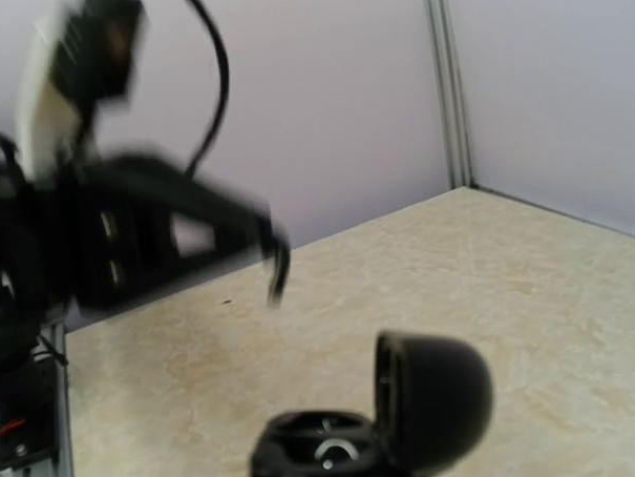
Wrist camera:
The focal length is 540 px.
Of the point at (218, 326) and the point at (351, 219), the one farther from the camera is the point at (351, 219).
The Euclidean distance from the point at (47, 465) to the point at (384, 44) measures 0.776 metres.
From where the picture was taken, the point at (26, 48) is about 0.633 metres away.
The picture puts the point at (384, 44) at a depth of 0.867 metres.
Measured from the camera, the closer of the point at (117, 229) and the point at (367, 252) is the point at (117, 229).
